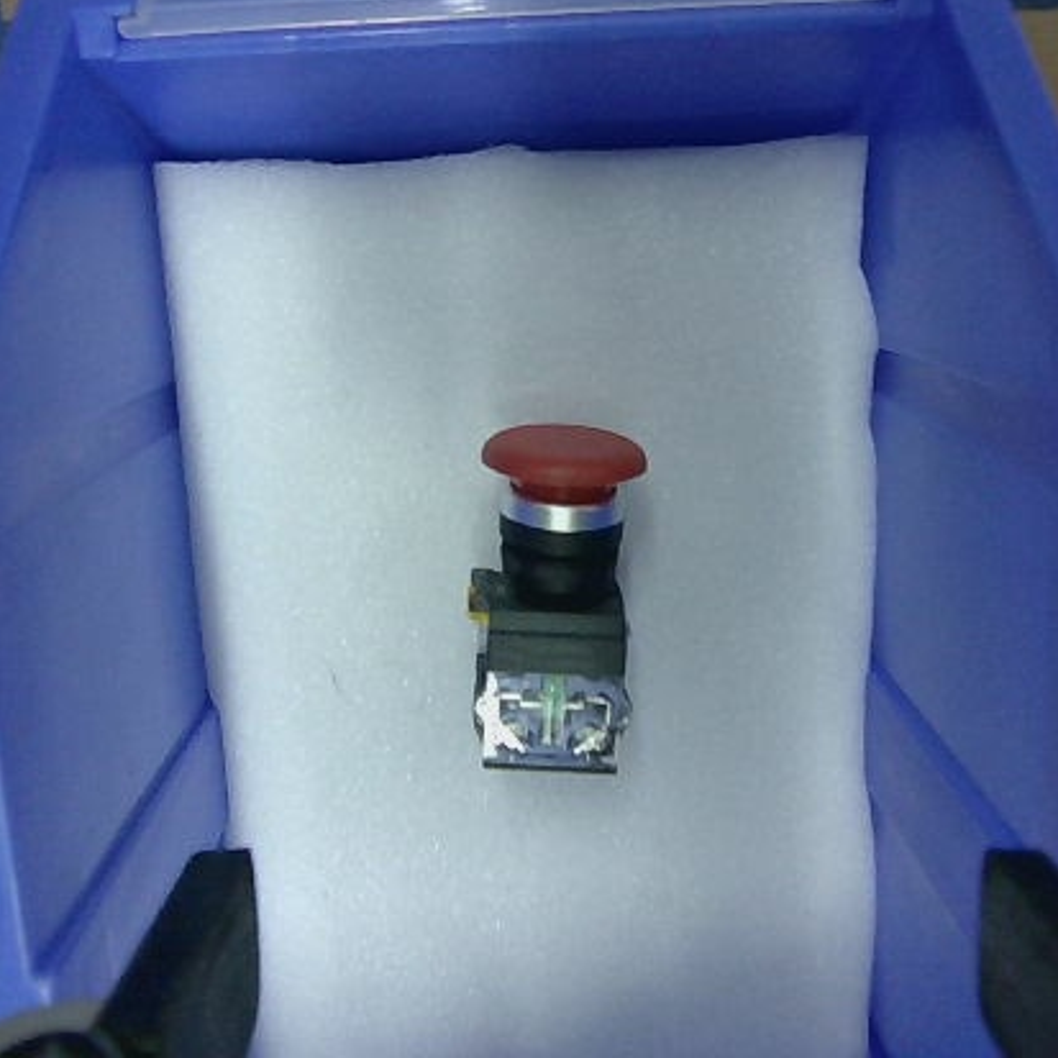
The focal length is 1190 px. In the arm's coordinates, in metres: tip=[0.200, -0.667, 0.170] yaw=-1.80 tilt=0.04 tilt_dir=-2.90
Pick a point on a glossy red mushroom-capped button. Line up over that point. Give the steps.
Glossy red mushroom-capped button: pixel (572, 467)
Where the gripper would land: (585, 624)
Gap right in the image ~ -0.003 m
Gap up in the image ~ 0.037 m
Image right, in the arm's axes = (cos(yaw), sin(yaw)) = (cos(-1.80), sin(-1.80)) = (-0.227, -0.974)
Image up, in the arm's axes = (-sin(yaw), cos(yaw)) = (0.974, -0.227)
Move = gap right * image right + gap up * image up = -0.003 * (-0.227, -0.974) + 0.037 * (0.974, -0.227) = (0.037, -0.005) m
New position = tip + move = (0.200, -0.667) + (0.037, -0.005) = (0.237, -0.672) m
Distance to move = sqrt(0.037**2 + (-0.005)**2) = 0.037 m
Lined up to begin with (within 0.02 m)? 0.037 >= 0.02, so no
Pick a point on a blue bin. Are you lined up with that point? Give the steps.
Blue bin: pixel (562, 26)
Where the gripper would land: (585, 624)
Gap right in the image ~ -0.004 m
Gap up in the image ~ 0.130 m
Image right, in the arm's axes = (cos(yaw), sin(yaw)) = (cos(-1.80), sin(-1.80)) = (-0.227, -0.974)
Image up, in the arm's axes = (-sin(yaw), cos(yaw)) = (0.974, -0.227)
Move = gap right * image right + gap up * image up = -0.004 * (-0.227, -0.974) + 0.130 * (0.974, -0.227) = (0.128, -0.026) m
New position = tip + move = (0.200, -0.667) + (0.128, -0.026) = (0.328, -0.693) m
Distance to move = sqrt(0.128**2 + (-0.026)**2) = 0.131 m
Lined up (within 0.02 m)? 0.131 >= 0.02, so no
